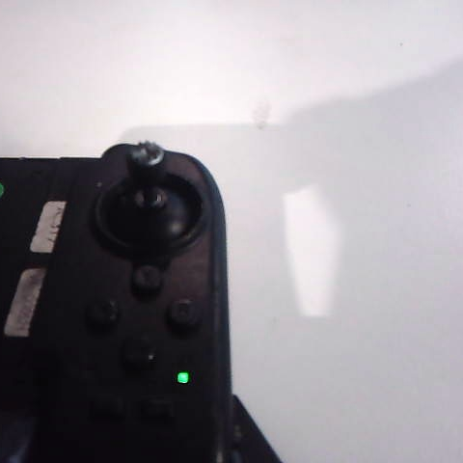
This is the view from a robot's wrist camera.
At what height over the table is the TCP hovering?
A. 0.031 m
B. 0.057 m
A
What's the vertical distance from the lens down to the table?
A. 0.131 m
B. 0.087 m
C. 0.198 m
A
